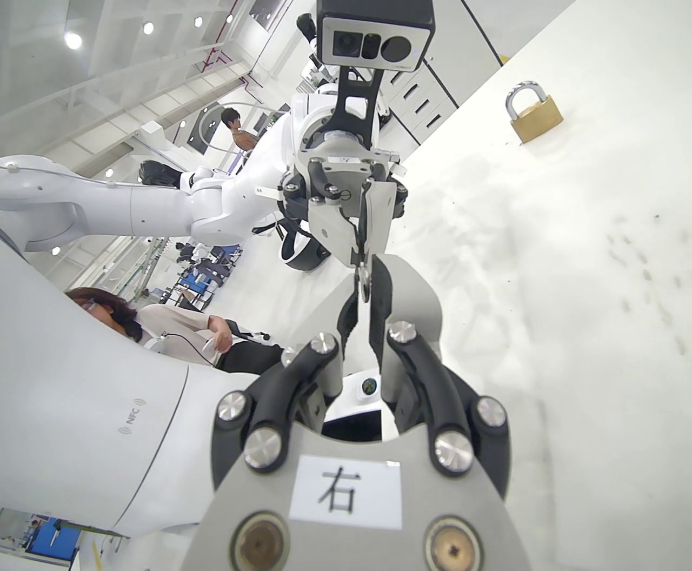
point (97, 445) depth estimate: 24.3cm.
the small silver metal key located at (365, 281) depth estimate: 12.6cm.
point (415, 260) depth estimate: 35.2cm.
